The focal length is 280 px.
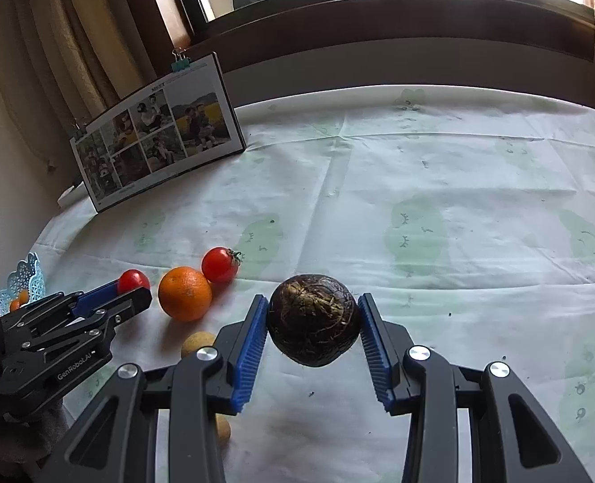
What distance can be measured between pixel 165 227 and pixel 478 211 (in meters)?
0.300

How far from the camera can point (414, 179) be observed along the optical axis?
0.706 ft

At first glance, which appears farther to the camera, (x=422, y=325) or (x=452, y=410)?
(x=422, y=325)

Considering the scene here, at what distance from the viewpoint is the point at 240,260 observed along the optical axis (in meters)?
0.208

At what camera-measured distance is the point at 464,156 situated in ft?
0.714

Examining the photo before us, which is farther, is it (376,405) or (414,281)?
(414,281)

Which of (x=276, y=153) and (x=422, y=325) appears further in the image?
(x=276, y=153)

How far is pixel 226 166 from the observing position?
1.069 feet

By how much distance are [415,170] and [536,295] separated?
0.149 metres

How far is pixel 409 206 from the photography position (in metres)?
0.198

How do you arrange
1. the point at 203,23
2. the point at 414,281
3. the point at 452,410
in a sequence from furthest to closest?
1. the point at 203,23
2. the point at 414,281
3. the point at 452,410

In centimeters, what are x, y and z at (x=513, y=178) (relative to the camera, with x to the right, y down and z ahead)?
(18.8, -5.4, 18.1)

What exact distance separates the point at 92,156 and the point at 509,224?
536 millimetres

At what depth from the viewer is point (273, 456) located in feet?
0.362

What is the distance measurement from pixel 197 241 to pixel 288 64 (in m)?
0.551

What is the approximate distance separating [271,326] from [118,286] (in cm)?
15.5

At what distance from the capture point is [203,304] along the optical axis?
0.175m

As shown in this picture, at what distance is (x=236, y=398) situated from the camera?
67 mm

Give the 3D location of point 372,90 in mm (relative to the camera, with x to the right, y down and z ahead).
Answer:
(101, -205, 323)

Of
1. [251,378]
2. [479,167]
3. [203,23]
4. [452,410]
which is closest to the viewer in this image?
[452,410]

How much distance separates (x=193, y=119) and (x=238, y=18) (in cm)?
55.4

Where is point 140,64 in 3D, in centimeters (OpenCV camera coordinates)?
(-50.5, -54.6, 62.3)

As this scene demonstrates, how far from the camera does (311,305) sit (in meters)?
0.108
